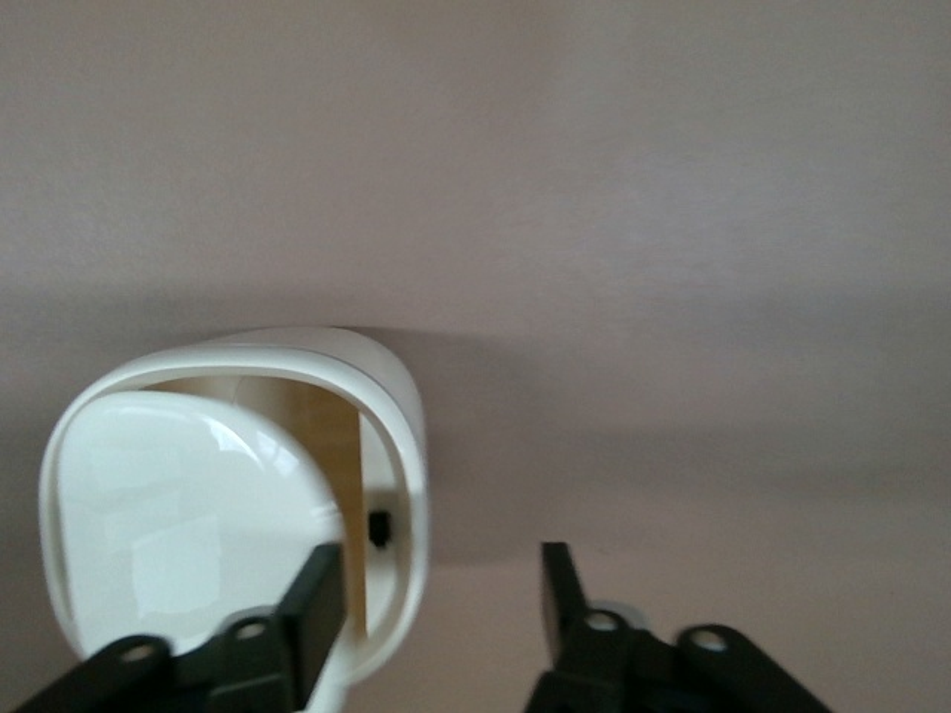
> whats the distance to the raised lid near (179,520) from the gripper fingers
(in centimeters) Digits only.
10.1
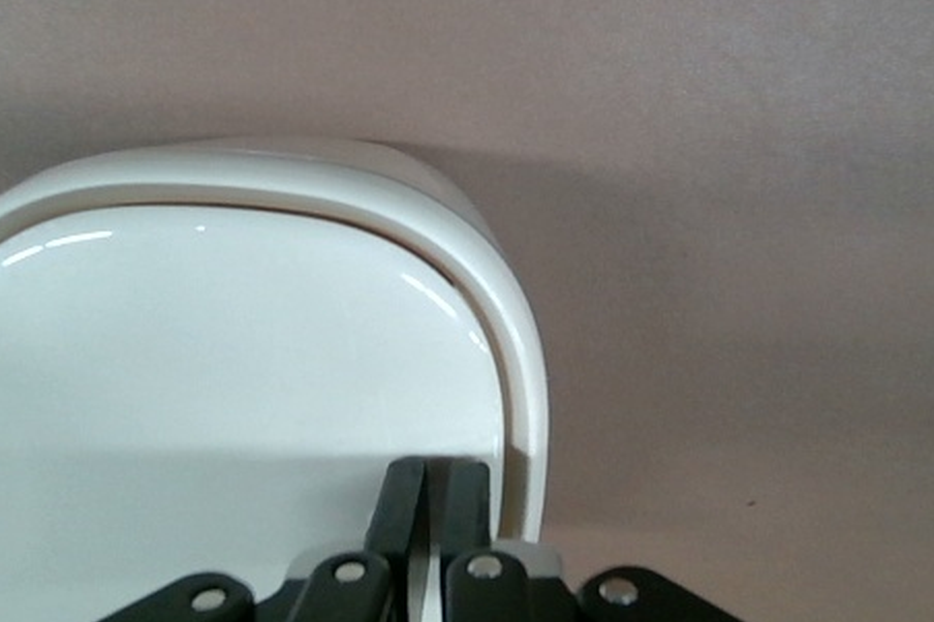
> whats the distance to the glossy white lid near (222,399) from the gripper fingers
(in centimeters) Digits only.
4.6
